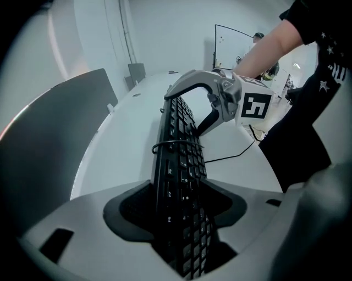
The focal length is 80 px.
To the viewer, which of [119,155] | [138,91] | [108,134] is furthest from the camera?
[138,91]

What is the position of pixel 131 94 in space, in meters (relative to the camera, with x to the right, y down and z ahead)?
(-0.355, -0.375, 0.577)

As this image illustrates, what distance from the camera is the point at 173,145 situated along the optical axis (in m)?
0.117

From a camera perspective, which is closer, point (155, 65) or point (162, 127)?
point (162, 127)

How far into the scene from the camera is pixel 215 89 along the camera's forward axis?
5.20 inches

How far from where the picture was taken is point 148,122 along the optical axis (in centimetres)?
29.5

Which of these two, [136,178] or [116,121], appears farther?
[116,121]

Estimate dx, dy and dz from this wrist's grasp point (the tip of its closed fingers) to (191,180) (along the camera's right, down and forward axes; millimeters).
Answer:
(17, 8, 8)

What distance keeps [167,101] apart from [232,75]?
0.460ft

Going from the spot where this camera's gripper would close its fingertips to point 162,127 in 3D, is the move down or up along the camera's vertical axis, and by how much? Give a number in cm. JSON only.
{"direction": "up", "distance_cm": 7.3}

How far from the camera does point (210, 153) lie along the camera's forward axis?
7.52 inches

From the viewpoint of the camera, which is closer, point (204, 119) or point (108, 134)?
point (204, 119)

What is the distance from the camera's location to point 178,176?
0.347ft

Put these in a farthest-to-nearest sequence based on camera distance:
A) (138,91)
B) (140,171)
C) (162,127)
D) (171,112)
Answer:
1. (138,91)
2. (140,171)
3. (171,112)
4. (162,127)

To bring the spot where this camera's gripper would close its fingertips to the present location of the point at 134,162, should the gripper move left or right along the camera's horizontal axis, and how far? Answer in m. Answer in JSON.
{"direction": "left", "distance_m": 0.111}

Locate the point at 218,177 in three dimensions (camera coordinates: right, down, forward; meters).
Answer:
(0.090, 0.079, 0.153)

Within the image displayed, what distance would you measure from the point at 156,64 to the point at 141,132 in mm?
1745

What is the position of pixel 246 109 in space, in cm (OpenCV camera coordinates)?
(13.2, -5.7, 12.1)

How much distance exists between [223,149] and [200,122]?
121mm

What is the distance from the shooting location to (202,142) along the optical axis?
8.54 inches

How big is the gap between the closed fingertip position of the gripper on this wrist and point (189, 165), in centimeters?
2.6

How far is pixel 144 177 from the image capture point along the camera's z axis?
167 mm

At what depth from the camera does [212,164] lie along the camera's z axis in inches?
6.81

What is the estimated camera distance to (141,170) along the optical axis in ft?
0.579

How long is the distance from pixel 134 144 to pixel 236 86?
27.8 cm

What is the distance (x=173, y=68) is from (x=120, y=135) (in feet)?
5.991

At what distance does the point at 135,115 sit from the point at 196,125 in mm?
264
